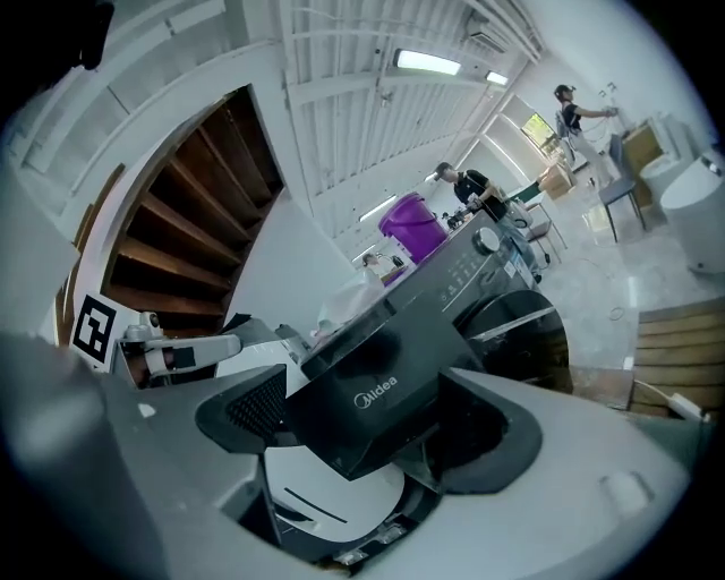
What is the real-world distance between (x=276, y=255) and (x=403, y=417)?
72.88 inches

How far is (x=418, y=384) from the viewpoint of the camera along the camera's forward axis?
0.477ft

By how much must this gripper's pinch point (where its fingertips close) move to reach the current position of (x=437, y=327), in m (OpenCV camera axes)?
(0.082, -0.011, 0.050)

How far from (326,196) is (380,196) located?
1868 millimetres

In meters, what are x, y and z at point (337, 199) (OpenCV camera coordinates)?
(-0.452, -1.596, 2.994)

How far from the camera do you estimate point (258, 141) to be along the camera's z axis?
1134 mm

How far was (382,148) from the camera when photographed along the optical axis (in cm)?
246.8

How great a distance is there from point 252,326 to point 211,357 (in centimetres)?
46.9

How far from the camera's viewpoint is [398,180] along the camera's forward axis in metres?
3.89

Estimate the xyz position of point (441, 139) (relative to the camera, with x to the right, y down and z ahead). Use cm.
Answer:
(191.0, -347.3, 313.8)

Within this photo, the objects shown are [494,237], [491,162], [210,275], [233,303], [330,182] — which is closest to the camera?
[494,237]

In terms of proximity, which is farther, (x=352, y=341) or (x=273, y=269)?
(x=273, y=269)

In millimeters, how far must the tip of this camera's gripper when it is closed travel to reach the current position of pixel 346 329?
195

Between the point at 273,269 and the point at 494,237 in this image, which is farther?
the point at 273,269

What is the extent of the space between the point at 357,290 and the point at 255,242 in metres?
1.74

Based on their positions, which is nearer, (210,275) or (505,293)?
(505,293)

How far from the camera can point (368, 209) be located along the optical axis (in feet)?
13.91

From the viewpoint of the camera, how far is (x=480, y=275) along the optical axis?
1.064 feet

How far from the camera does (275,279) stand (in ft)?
5.37

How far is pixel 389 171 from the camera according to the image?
326.8cm

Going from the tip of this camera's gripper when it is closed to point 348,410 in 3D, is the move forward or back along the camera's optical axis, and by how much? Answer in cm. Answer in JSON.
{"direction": "forward", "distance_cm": 3.3}

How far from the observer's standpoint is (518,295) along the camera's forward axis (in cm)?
28.5

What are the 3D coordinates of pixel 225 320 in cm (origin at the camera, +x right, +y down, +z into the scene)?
(-133.9, 34.6, 142.3)

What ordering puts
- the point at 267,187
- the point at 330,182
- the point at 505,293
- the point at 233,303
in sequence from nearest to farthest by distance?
1. the point at 505,293
2. the point at 233,303
3. the point at 267,187
4. the point at 330,182

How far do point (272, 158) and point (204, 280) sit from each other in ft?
4.41

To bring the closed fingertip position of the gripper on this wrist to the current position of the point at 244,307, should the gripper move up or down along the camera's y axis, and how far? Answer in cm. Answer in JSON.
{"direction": "down", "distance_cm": 17.0}

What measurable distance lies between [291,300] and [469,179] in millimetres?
2256
